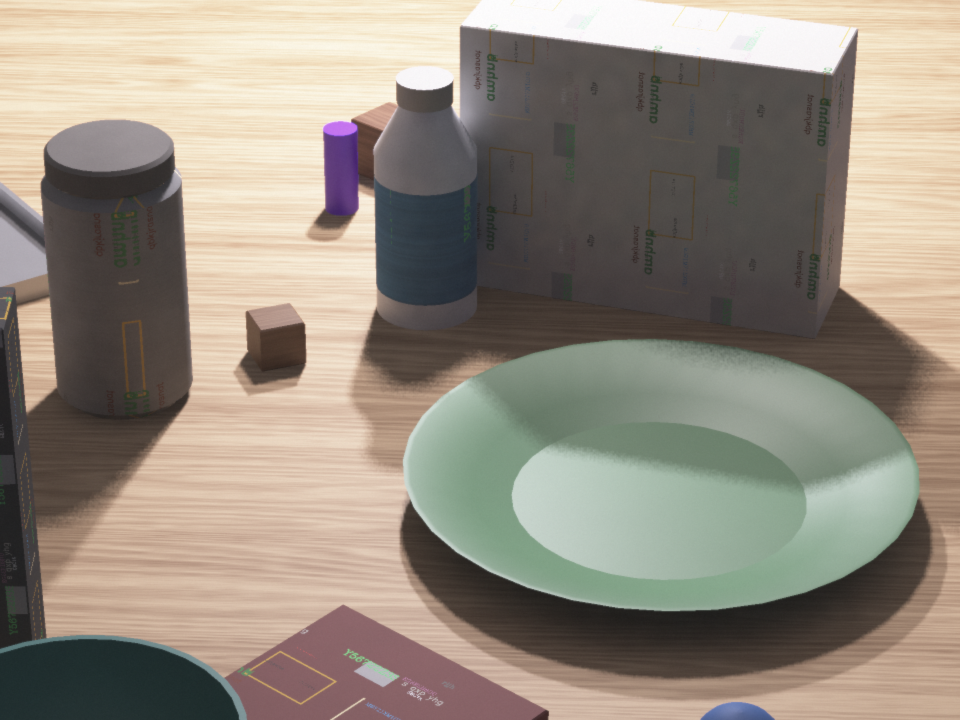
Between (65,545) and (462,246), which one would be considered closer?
(65,545)

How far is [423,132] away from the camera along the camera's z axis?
147.9cm

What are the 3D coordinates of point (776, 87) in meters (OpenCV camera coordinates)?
(0.151, -0.139, 1.455)

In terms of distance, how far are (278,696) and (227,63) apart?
0.720 metres

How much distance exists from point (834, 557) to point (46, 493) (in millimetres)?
382

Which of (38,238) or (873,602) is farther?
(38,238)

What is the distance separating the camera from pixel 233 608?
1.298 m

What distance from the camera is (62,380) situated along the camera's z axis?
1444 millimetres

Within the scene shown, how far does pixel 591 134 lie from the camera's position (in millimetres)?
1501

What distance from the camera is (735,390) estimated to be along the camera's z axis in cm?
144.4

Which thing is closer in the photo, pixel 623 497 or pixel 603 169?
pixel 623 497

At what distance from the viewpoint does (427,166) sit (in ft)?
4.855

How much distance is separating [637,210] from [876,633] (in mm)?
323

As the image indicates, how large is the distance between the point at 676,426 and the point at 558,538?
4.72 inches

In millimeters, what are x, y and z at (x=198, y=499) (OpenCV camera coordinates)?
(-136, 68, 1379)

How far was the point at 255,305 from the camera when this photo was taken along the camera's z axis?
1550 millimetres

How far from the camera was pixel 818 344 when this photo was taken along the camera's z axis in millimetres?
1513

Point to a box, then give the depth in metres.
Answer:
[660, 157], 1.495 metres

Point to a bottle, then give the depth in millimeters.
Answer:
(425, 207), 1490 millimeters
